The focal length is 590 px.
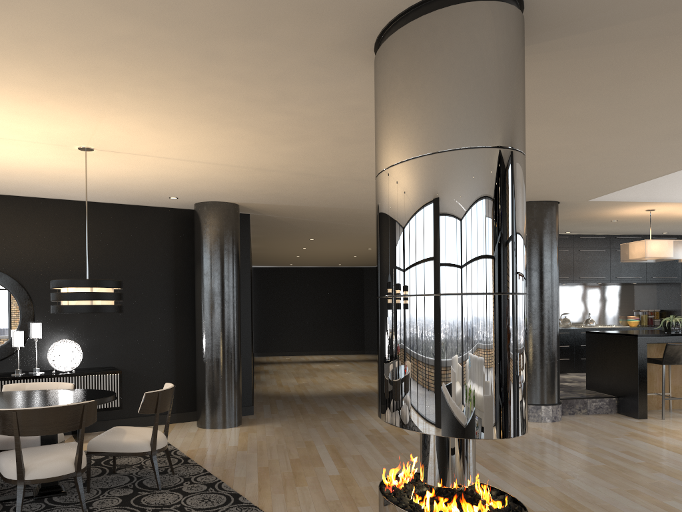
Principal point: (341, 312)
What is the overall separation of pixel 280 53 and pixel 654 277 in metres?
9.93

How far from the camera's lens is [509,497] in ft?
9.17

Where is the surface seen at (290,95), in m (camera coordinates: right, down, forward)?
(-0.31, -1.32, 3.58)

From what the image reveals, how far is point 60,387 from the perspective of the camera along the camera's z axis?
518 cm

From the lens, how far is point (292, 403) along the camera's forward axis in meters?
8.93

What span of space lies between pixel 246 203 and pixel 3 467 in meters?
4.19

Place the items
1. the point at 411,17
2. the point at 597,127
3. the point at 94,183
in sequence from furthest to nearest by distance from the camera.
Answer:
the point at 94,183, the point at 597,127, the point at 411,17

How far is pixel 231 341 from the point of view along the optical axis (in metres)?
7.15

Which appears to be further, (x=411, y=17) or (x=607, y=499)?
(x=607, y=499)

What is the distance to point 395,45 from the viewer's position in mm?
2638

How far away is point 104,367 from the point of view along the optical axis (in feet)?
23.1

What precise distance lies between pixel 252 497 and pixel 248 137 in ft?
8.98

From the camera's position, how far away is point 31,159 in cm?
502

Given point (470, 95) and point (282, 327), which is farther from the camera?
point (282, 327)

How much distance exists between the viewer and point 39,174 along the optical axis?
220 inches

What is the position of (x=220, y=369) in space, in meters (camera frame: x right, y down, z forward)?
(-1.45, 0.68, 7.08)

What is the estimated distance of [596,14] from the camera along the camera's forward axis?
2.63 m

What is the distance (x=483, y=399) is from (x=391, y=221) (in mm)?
890

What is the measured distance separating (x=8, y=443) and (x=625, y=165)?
231 inches

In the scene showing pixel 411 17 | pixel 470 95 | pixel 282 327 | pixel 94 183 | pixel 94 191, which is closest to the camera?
pixel 470 95

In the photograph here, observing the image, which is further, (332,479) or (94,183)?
(94,183)

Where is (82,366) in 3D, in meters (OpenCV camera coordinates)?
(-3.04, 0.63, 6.93)

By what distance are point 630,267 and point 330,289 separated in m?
9.36
